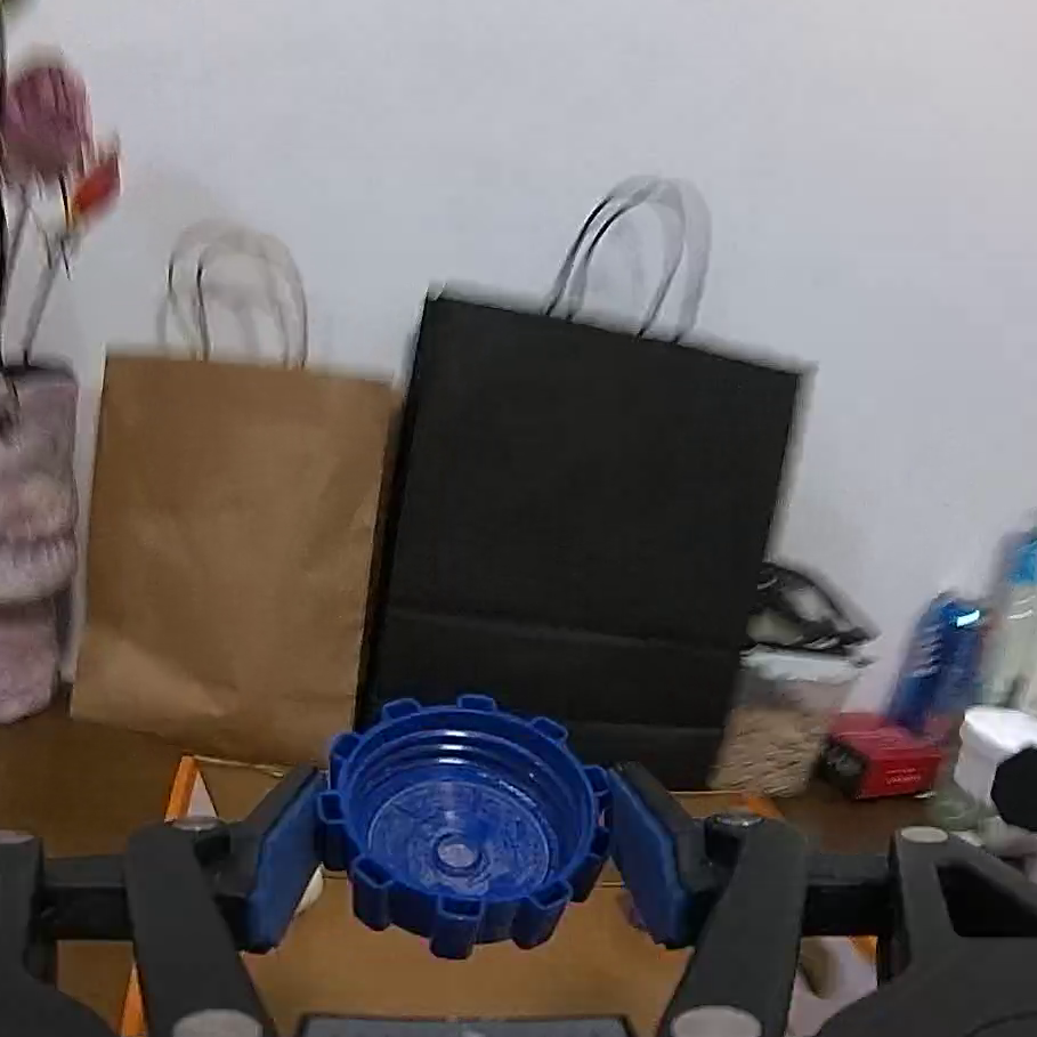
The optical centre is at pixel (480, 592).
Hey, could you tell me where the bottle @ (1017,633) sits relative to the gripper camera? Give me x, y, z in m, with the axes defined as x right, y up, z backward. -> (0.523, -0.056, -0.697)
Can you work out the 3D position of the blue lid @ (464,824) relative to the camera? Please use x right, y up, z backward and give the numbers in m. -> (-0.001, -0.044, -0.146)
